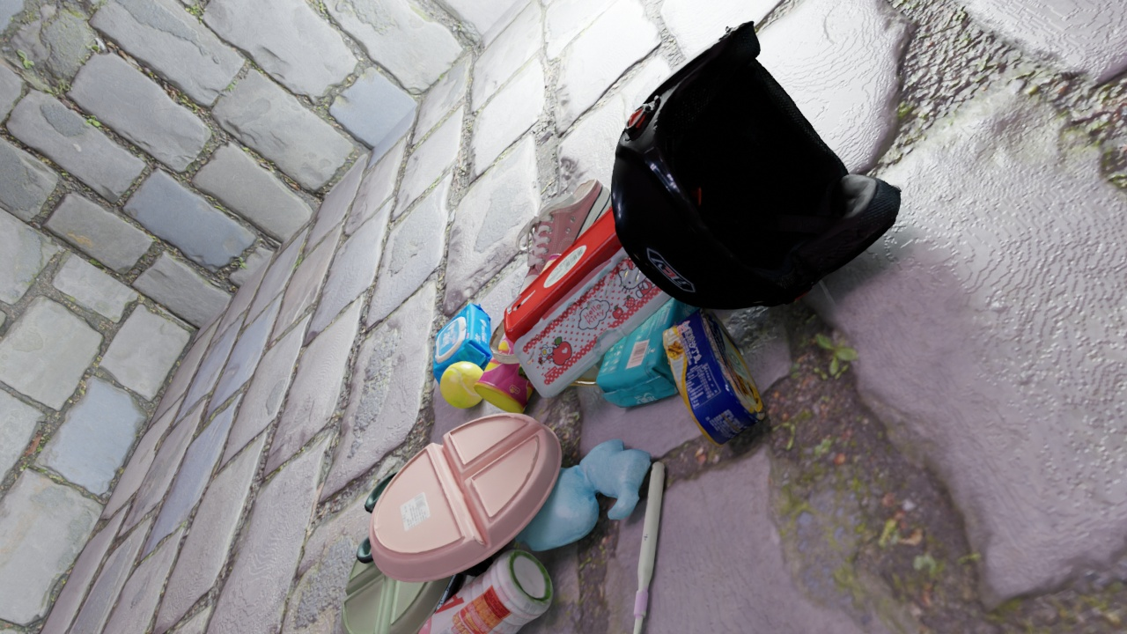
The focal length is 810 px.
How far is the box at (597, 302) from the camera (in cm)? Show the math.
Edge pixels: (517, 361), (632, 260)
True size: about 17.0 cm
Size in the image = sqrt((632 - 517)^2 + (361 - 260)^2) = 153 px
Depth = focal length * true size / size in the image = 810 * 17.0 / 153 = 90.0 cm
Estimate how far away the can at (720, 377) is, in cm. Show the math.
Edge pixels: (681, 321), (742, 432)
True size: about 11.8 cm
Size in the image = sqrt((742 - 681)^2 + (432 - 321)^2) = 127 px
Depth = focal length * true size / size in the image = 810 * 11.8 / 127 = 75.3 cm
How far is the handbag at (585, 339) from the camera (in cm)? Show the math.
Edge pixels: (529, 380), (647, 278)
True size: about 19.1 cm
Size in the image = sqrt((647 - 529)^2 + (380 - 278)^2) = 156 px
Depth = focal length * true size / size in the image = 810 * 19.1 / 156 = 99.2 cm
